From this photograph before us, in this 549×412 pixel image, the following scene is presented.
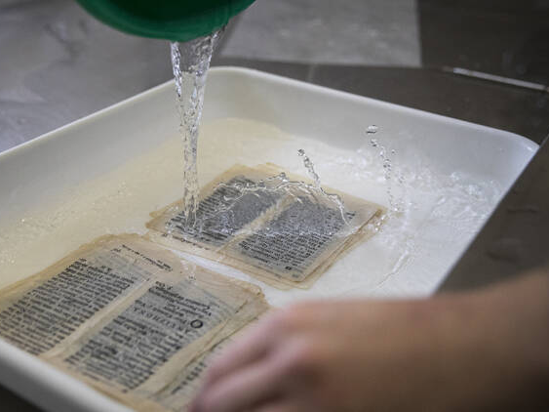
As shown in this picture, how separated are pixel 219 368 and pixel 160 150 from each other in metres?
0.48

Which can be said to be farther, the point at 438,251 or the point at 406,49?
the point at 406,49

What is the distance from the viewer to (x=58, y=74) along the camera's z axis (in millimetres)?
1014

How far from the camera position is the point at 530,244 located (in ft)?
1.29

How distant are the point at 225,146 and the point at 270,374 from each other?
520 millimetres

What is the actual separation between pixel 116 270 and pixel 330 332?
0.32 meters

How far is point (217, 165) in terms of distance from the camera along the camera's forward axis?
0.73 metres

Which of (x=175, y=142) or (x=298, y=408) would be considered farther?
(x=175, y=142)

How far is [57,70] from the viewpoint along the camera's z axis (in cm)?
103

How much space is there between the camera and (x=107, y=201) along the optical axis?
0.65 m

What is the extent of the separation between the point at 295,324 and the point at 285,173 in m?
0.45

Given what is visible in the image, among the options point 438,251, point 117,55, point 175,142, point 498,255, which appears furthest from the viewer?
point 117,55

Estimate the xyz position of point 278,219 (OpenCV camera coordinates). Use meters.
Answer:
(0.00, 0.01, 0.64)

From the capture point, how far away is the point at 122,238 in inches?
23.3

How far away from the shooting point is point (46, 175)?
2.08 ft

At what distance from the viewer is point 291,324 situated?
0.28m

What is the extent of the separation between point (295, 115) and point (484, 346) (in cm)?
56

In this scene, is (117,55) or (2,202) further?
(117,55)

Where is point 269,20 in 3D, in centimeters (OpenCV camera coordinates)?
(-1, -38, 131)

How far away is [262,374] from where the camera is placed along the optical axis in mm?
274

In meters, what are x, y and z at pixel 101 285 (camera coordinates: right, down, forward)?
(-0.14, 0.07, 0.53)

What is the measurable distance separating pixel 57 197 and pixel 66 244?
0.08 m

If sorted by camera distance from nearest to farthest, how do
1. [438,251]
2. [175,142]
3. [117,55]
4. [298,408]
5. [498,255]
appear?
1. [298,408]
2. [498,255]
3. [438,251]
4. [175,142]
5. [117,55]
